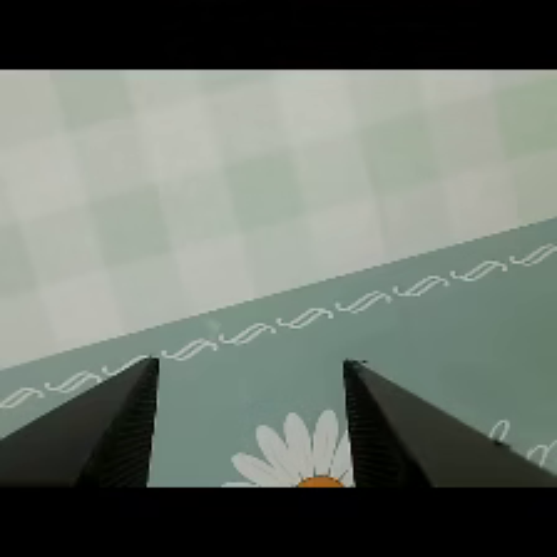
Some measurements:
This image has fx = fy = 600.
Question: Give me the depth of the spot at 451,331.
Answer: That's 14 in.

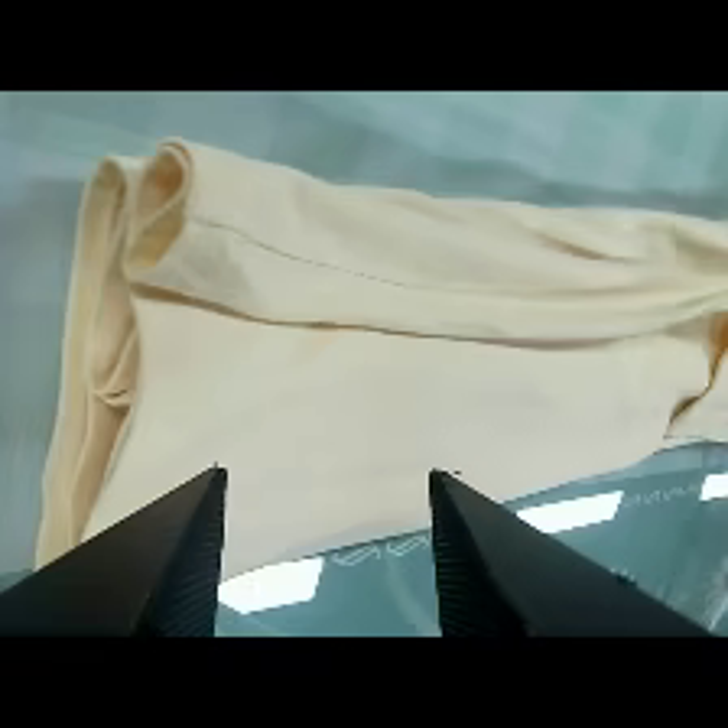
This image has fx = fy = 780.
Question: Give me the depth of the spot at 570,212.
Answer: That's 14 in.

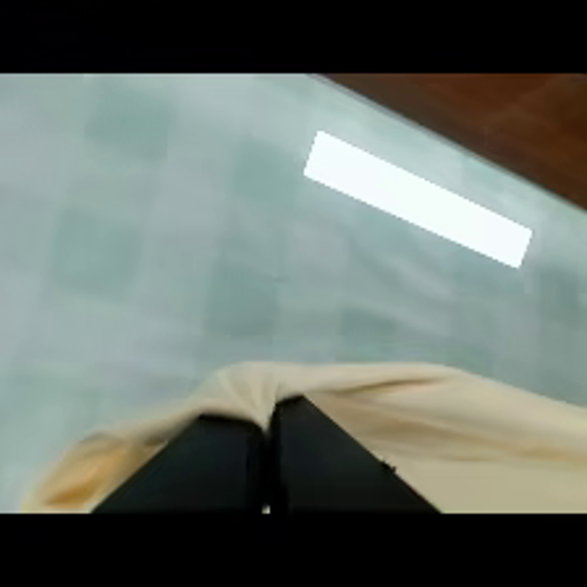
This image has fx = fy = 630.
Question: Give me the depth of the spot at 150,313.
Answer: That's 12 in.

